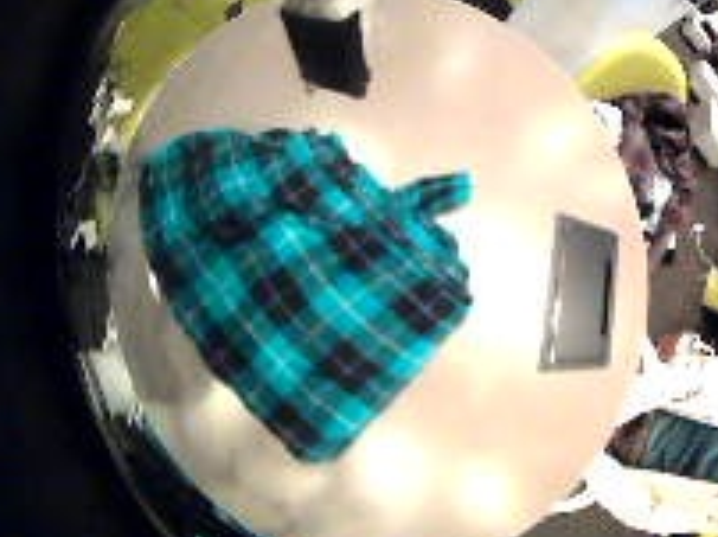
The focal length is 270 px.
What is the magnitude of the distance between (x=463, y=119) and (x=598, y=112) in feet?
1.48

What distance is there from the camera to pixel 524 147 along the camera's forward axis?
0.31 m

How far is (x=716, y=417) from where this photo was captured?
0.20 m

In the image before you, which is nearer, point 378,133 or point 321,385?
point 321,385

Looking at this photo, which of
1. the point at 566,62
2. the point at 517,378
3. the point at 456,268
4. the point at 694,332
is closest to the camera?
the point at 456,268

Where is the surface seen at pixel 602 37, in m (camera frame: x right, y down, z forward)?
(0.731, -0.879, 0.462)

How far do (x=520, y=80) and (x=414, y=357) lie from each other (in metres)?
0.43

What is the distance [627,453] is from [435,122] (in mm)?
904

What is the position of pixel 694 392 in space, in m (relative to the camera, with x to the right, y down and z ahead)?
(0.744, 0.402, 0.278)

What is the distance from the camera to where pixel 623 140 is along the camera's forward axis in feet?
1.16

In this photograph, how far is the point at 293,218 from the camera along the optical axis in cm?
28.7

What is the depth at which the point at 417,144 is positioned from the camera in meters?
0.32

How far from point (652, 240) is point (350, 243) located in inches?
29.37

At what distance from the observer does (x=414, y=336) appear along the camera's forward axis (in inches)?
9.66

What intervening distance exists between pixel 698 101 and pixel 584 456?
3.57 meters

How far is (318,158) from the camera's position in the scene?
281mm

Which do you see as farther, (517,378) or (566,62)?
(566,62)

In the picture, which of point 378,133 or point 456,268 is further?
point 378,133

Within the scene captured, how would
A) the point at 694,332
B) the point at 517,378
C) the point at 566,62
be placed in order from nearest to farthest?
the point at 517,378
the point at 566,62
the point at 694,332

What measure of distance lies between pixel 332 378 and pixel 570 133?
1.561 ft

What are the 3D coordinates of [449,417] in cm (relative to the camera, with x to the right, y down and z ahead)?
(8.6, 18.1, 30.1)

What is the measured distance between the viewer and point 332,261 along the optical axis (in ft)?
0.88

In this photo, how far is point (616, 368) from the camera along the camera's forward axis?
278 millimetres
